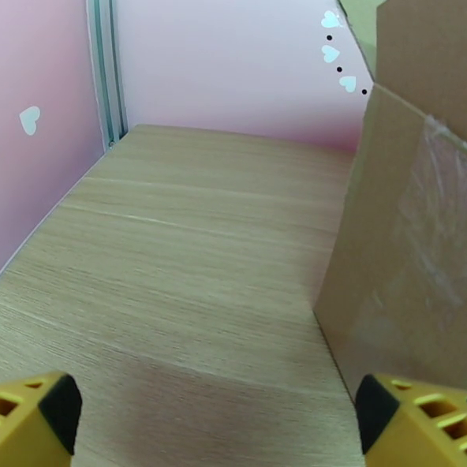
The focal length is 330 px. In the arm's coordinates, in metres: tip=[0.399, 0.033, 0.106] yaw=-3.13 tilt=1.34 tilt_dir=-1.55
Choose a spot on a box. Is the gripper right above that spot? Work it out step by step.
Box: at (422, 297)
Going straight down, the gripper lands at: (219, 452)
Gap right in the picture ≈ 0.080 m
Gap up in the picture ≈ 0.031 m
Picture right, in the arm's axes = (cos(yaw), sin(yaw)) = (cos(-3.13), sin(-3.13)) = (-1.000, -0.012)
Picture up, in the arm's axes = (-sin(yaw), cos(yaw)) = (0.012, -1.000)
Move = gap right × picture right + gap up × picture up = 0.080 × (-1.000, -0.012) + 0.031 × (0.012, -1.000) = (-0.080, -0.032) m
New position = tip + move = (0.399, 0.033) + (-0.080, -0.032) = (0.319, 0.001) m
Length of the move = √((-0.080)² + (-0.032)²) = 0.086 m
Lined up (within 0.02 m)? 0.086 ≥ 0.02, so no
